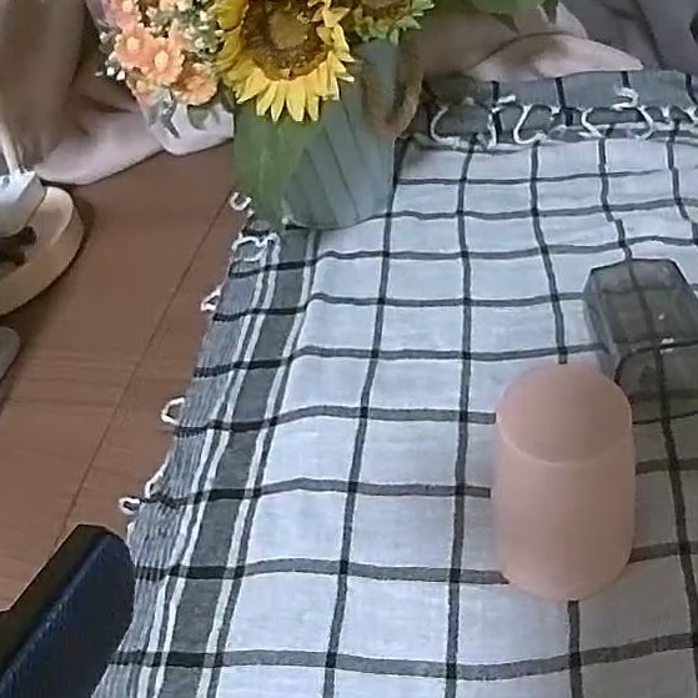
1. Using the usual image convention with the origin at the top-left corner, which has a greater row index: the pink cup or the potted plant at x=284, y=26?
the pink cup
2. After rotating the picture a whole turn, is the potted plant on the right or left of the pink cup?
left
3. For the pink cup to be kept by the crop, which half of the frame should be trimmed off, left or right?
left
